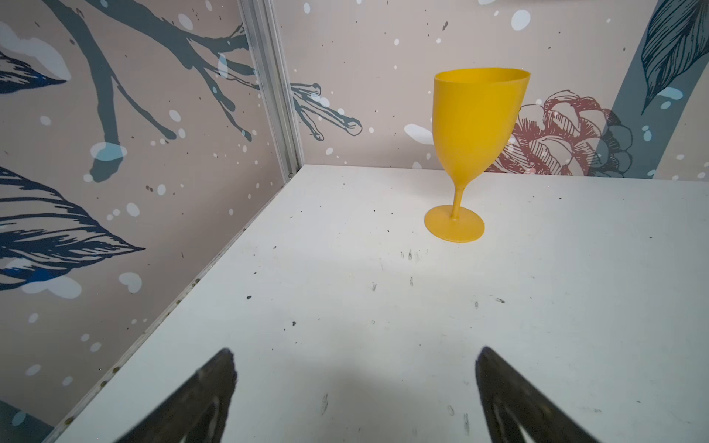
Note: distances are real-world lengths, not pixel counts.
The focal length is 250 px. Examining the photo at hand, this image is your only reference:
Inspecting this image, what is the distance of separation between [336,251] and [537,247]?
234mm

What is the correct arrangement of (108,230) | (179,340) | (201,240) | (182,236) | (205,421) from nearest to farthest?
(205,421) < (179,340) < (108,230) < (182,236) < (201,240)

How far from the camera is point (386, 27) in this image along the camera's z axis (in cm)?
39.7

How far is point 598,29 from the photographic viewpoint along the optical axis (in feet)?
1.113

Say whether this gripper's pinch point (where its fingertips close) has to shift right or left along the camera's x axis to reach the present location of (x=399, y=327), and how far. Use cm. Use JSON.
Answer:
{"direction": "right", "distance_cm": 4.3}

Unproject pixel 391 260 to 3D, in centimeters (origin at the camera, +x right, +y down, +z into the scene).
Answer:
(4.5, 4.9, 28.9)

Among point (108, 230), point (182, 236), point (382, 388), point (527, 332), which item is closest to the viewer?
point (382, 388)

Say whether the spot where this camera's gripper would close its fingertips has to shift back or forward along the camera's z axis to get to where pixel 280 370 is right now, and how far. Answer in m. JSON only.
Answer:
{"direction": "forward", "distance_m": 0.111}

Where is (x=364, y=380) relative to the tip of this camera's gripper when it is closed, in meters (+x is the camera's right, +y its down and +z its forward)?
(0.010, 0.069, 0.100)

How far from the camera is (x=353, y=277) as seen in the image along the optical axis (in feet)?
0.901

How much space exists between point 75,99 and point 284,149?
0.323 metres

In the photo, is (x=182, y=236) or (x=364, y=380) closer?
(x=364, y=380)

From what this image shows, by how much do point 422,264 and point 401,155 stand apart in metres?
0.273

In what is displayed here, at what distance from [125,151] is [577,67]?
0.597 m

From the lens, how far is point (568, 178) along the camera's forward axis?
394 mm

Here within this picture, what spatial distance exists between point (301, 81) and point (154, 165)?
290 millimetres

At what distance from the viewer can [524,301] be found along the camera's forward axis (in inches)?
9.22

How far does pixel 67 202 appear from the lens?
0.226 meters

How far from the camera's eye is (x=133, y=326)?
287 mm

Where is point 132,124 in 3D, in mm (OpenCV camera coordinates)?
(-241, -93, 271)

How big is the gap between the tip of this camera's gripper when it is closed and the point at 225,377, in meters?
0.045

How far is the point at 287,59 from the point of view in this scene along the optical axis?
459 millimetres

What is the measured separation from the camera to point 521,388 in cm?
7.2

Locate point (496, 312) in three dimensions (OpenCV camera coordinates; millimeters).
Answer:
(132, 83, 227)

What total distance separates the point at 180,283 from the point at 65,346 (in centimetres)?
11.4

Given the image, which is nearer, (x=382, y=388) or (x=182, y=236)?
(x=382, y=388)
